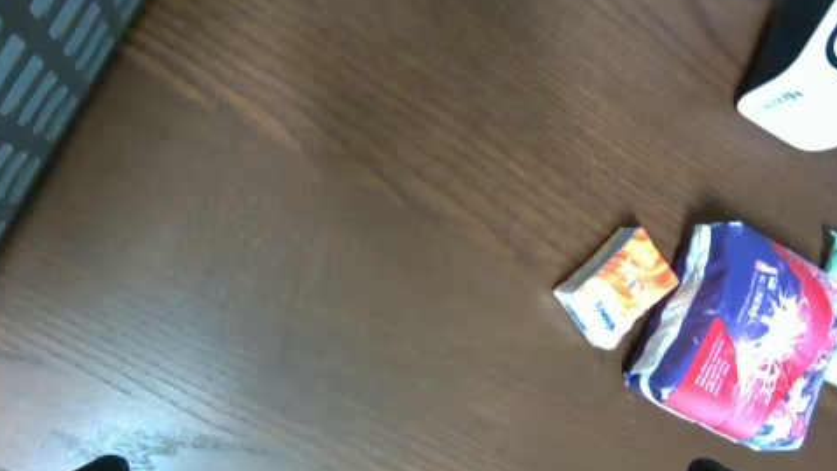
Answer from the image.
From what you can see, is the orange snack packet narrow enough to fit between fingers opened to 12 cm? Yes
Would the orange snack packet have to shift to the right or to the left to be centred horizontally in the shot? left
